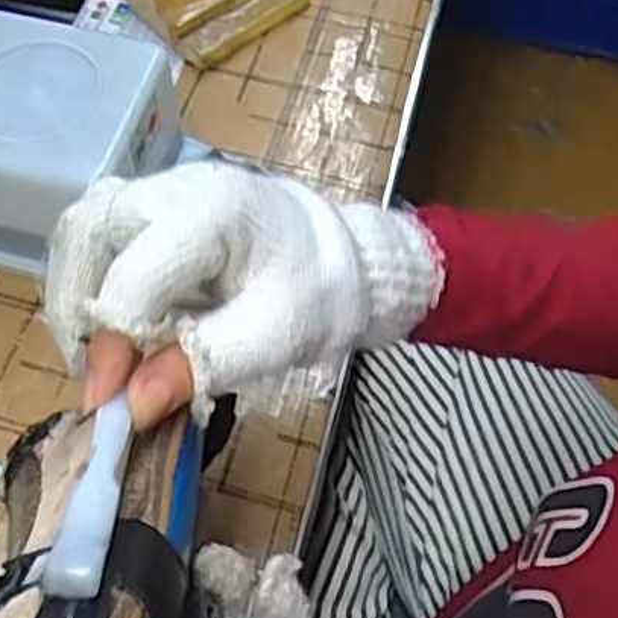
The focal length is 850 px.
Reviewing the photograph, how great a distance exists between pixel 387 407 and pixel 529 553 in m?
0.267

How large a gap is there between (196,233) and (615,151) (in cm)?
145.9

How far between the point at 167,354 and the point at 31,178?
160 mm

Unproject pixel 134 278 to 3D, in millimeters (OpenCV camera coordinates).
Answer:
(-53, -9, 255)

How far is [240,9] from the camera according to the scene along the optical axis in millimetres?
542

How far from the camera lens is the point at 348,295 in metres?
0.292

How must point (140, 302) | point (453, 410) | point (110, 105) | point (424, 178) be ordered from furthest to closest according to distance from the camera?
point (424, 178) > point (453, 410) > point (110, 105) > point (140, 302)

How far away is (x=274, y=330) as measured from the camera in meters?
0.279

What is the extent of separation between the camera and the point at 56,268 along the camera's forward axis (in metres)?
0.264

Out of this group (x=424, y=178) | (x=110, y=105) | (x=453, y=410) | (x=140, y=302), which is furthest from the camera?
(x=424, y=178)

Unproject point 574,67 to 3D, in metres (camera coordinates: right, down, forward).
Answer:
(0.513, -0.470, 1.648)

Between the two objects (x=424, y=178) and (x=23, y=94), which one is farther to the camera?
(x=424, y=178)

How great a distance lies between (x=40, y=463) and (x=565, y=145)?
4.704 ft

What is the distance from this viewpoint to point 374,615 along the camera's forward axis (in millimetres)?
557

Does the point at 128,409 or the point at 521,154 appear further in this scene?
the point at 521,154

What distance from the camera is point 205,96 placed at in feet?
1.713

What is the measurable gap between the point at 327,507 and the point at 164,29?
32.5 centimetres

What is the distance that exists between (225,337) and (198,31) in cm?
32.4

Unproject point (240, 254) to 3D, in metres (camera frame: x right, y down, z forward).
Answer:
(-0.022, -0.018, 0.273)

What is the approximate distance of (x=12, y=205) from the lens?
1.333 feet

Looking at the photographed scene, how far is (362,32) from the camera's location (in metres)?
0.566

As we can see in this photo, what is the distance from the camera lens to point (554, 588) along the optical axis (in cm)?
25.5

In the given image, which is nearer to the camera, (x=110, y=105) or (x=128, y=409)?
(x=128, y=409)
